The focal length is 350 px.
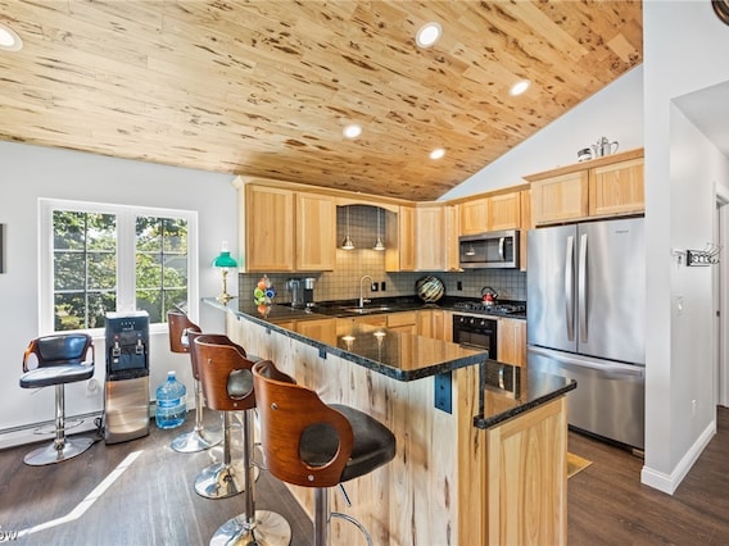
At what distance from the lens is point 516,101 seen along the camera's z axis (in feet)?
11.8

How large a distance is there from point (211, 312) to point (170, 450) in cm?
136

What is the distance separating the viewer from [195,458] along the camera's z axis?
2.66 meters

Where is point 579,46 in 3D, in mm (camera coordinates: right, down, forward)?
(1833, -1937, 3096)

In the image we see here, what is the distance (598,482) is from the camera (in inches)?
94.6

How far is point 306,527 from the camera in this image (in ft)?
6.42

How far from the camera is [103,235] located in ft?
10.5

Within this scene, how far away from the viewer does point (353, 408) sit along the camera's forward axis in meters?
1.59

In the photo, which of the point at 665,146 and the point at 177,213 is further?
the point at 177,213

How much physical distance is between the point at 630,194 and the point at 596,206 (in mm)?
246

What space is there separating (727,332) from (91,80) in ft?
19.9

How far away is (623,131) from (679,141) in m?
1.34

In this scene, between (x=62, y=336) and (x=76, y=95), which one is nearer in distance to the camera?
(x=76, y=95)

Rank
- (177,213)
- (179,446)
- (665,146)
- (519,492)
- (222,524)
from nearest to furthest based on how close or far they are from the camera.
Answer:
1. (519,492)
2. (222,524)
3. (665,146)
4. (179,446)
5. (177,213)

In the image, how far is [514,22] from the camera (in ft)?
8.78

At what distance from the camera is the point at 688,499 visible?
224 centimetres

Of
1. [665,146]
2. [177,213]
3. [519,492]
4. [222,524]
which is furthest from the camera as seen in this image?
[177,213]

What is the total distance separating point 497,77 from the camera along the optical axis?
3185mm

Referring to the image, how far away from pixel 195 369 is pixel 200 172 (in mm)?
2152

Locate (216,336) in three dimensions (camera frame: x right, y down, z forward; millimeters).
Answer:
(-943, 404, 2201)

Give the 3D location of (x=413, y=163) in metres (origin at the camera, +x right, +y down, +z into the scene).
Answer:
(0.58, -1.31, 4.23)

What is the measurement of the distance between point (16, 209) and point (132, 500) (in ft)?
8.10

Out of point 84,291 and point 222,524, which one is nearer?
point 222,524
